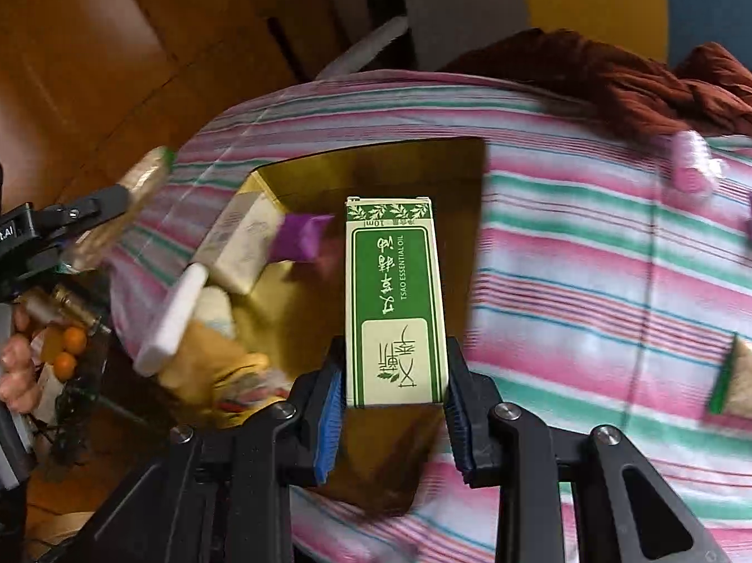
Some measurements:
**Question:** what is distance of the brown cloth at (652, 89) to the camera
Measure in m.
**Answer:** 0.267

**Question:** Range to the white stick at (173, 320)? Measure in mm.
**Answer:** 221

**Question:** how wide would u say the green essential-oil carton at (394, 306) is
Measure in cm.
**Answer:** 3.1

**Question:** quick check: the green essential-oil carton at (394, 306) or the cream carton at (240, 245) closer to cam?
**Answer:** green essential-oil carton

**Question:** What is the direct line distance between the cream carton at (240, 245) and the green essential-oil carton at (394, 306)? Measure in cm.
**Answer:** 25.4

